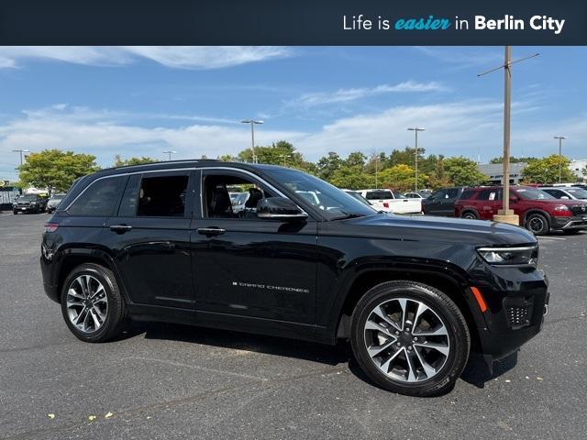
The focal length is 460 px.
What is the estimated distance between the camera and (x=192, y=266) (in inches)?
159

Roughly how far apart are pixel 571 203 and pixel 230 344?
13.7 m

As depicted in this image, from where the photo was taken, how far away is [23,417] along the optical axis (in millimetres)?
3125

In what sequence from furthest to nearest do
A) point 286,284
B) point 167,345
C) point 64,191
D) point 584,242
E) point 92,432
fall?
point 64,191, point 584,242, point 167,345, point 286,284, point 92,432

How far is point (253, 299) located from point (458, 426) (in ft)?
5.82

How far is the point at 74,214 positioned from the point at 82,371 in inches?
66.1

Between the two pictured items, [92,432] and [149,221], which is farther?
[149,221]

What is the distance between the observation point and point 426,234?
11.0ft

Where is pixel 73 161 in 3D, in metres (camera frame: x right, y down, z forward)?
(-28.05, -7.44, 58.53)

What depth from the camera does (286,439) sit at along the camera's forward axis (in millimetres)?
2816

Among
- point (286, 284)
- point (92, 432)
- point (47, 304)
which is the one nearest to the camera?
point (92, 432)

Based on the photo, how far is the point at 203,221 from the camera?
4066 mm

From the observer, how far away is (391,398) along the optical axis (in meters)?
3.34

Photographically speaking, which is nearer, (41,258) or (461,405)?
(461,405)

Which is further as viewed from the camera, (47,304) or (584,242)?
(584,242)

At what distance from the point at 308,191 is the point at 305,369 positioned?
1533 millimetres

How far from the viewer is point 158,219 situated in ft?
14.0

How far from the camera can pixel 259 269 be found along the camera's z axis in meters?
3.77

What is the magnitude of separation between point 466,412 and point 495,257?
108 centimetres

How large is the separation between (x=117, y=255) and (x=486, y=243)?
3261 millimetres

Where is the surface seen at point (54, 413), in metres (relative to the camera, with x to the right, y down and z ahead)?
(-1.66, 1.34, 3.18)

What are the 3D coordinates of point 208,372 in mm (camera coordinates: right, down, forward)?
(-711, 1280, 3842)

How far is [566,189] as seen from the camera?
720 inches
